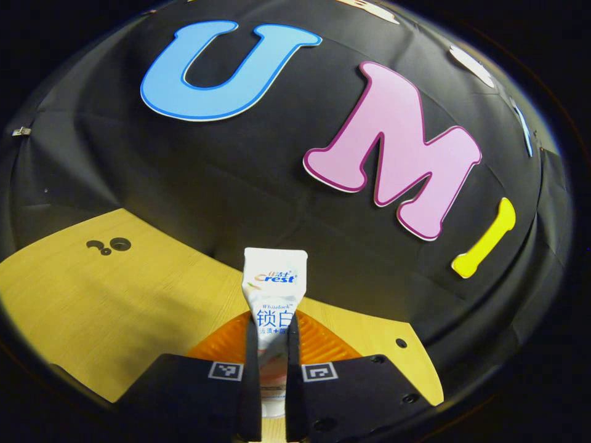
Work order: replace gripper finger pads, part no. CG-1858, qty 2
(1) hey which is further back, the surface at 316,203 or the toothpaste at 274,283
Solution: surface at 316,203
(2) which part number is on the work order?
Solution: CG-1858
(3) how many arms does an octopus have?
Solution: An octopus has eight arms.
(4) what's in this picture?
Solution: A wrist or gripper camera view of a Crest tube between two dark fingers, with a wooden surface below and large colorful letters on black fabric behind it.
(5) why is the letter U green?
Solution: It's blue, not green
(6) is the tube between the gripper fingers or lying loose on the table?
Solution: Between the gripper fingers
